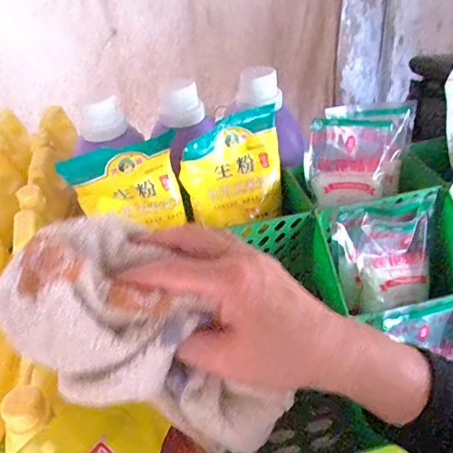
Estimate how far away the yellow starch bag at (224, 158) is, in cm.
55.1
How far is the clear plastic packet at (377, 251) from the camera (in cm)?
51.9
